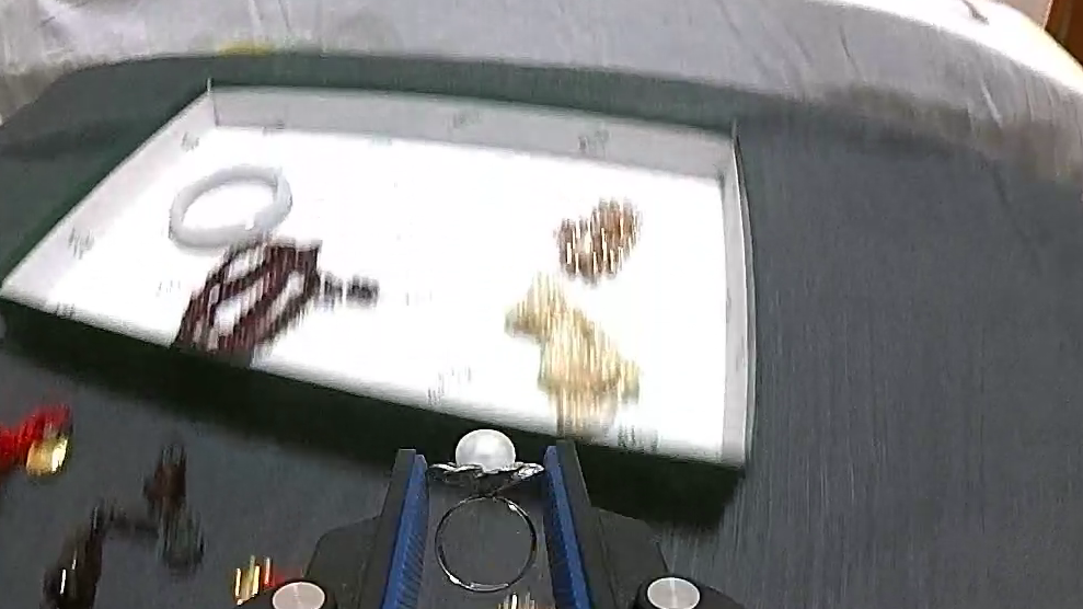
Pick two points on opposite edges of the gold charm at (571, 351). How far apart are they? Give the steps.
Actual span: about 3.1 cm
Opposite edges: (539, 383), (597, 327)
Span in pixels = sqrt((597 - 539)^2 + (383 - 327)^2) = 81 px
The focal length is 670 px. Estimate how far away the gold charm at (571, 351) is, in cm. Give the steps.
Depth = focal length * actual span / span in pixels = 670 * 3.1 / 81 = 25.6 cm
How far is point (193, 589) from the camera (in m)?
0.189
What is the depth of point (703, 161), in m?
0.344
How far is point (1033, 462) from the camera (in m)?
0.210
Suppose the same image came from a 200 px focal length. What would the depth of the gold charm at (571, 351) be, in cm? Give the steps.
Depth = focal length * actual span / span in pixels = 200 * 3.1 / 81 = 7.7 cm
